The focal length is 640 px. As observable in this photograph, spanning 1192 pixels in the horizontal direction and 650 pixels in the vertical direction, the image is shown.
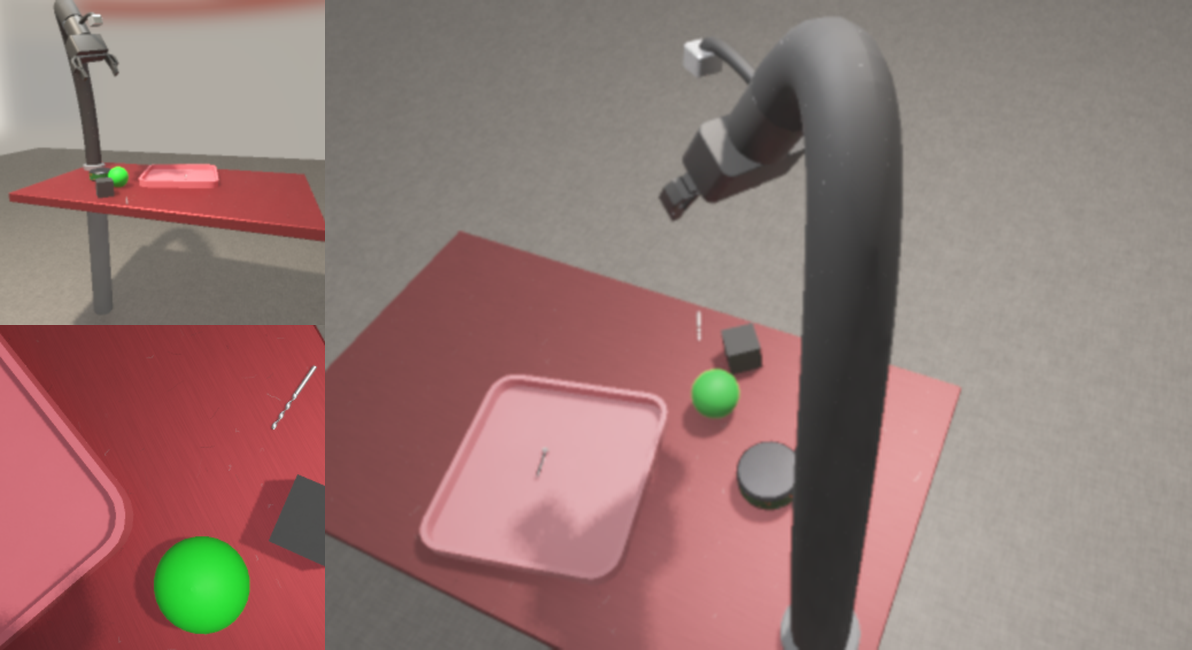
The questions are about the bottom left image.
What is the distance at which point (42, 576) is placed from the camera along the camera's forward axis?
0.506 metres

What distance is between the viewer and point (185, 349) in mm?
493

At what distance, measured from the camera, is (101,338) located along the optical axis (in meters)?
0.509

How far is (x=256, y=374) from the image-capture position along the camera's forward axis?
0.480m

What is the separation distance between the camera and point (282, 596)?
1.530 ft
